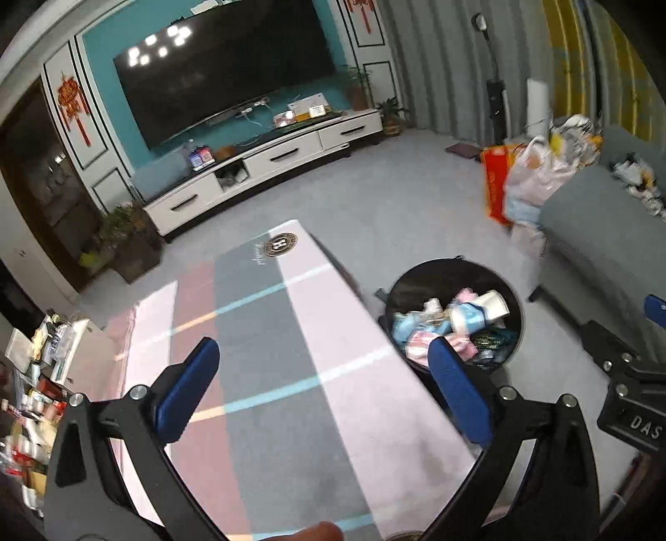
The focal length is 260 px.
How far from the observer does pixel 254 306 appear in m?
0.458

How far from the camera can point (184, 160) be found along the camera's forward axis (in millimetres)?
1544

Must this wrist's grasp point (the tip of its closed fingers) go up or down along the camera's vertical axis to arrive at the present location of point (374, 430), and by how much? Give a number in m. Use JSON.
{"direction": "down", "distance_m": 0.159}

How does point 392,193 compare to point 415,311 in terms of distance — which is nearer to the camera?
point 415,311

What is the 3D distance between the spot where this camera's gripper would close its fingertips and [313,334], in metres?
0.261

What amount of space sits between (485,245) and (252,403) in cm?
105.0

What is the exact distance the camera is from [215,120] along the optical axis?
1.638m

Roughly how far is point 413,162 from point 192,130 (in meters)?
1.695

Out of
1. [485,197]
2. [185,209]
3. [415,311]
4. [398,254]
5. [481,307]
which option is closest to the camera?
[481,307]

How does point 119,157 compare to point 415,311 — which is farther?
point 119,157

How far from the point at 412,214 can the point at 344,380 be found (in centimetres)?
108.0

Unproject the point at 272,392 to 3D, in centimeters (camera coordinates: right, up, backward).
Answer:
(-7.1, -17.6, -32.7)

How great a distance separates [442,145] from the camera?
1.786m

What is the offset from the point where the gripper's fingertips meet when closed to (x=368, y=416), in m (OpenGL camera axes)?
(0.057, -0.148, -0.141)

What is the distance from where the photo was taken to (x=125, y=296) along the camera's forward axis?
1.443 m

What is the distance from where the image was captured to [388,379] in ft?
0.983

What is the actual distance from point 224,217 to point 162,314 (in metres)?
1.401

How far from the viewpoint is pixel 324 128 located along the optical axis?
5.794 ft

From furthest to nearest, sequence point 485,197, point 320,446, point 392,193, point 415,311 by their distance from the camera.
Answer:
point 392,193 → point 485,197 → point 415,311 → point 320,446

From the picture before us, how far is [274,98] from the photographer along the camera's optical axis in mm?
1717

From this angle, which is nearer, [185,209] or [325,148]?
[185,209]

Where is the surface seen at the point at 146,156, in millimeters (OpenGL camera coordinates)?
(-1402, 882, -1538)

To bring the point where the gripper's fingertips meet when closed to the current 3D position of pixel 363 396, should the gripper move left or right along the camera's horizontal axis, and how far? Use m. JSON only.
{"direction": "right", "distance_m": 0.052}

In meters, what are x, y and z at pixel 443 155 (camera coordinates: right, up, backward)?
(0.913, 0.846, -1.653)

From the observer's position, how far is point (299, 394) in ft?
1.034

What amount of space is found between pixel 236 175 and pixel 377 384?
6.059 feet

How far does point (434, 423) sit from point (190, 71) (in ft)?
7.342
